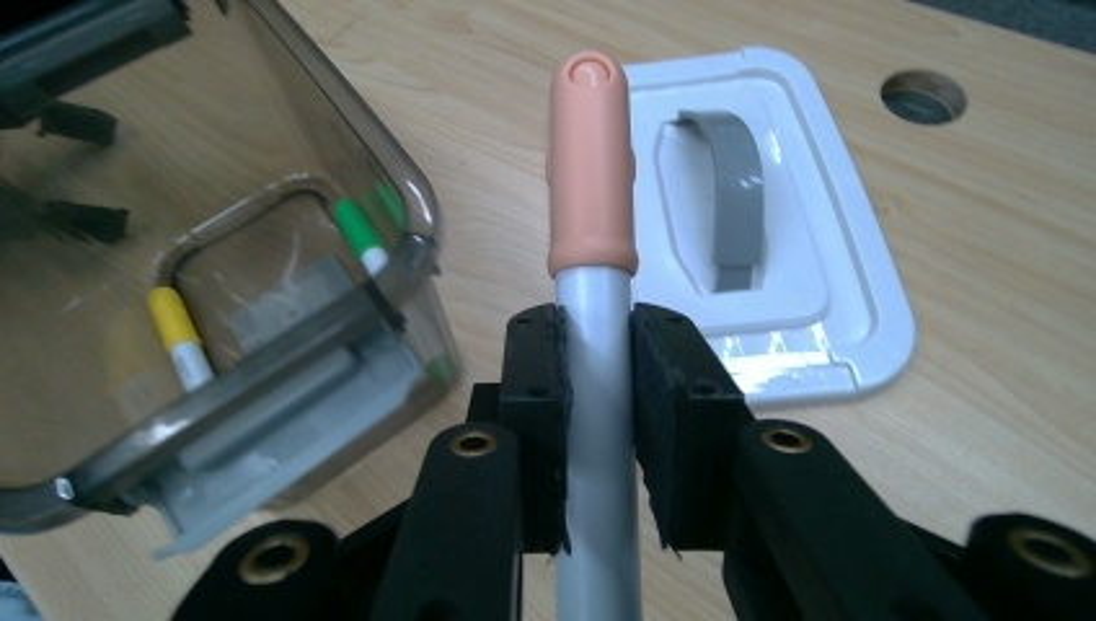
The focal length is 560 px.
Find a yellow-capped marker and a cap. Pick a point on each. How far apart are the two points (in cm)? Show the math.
Yellow-capped marker: at (174, 340), depth ≈ 29.6 cm
Cap: at (593, 166), depth ≈ 11.1 cm
Offset in the image plane ≈ 21.1 cm
Depth offset = 29.6 - 11.1 = 18.5 cm
Total distance = √(offset in the image plane² + depth offset²) = √(21.1² + 18.5²) = 28.1 cm
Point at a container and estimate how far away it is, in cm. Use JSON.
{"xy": [311, 376], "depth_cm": 17.4}
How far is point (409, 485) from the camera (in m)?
0.268
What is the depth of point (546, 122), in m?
0.370
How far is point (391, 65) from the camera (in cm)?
41.3
